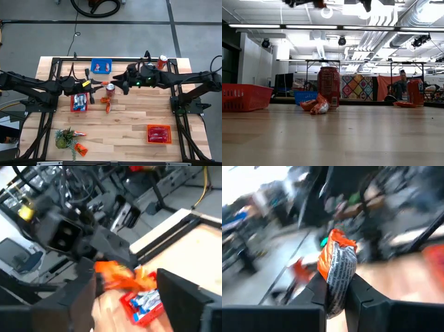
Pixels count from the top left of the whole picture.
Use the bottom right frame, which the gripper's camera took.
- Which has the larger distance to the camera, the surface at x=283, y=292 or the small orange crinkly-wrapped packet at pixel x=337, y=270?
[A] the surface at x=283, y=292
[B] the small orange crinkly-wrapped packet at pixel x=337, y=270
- [A] the surface at x=283, y=292
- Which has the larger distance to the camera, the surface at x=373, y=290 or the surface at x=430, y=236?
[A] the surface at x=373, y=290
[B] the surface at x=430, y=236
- [B] the surface at x=430, y=236
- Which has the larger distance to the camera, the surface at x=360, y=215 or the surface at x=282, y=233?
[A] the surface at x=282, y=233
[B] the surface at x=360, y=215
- [A] the surface at x=282, y=233
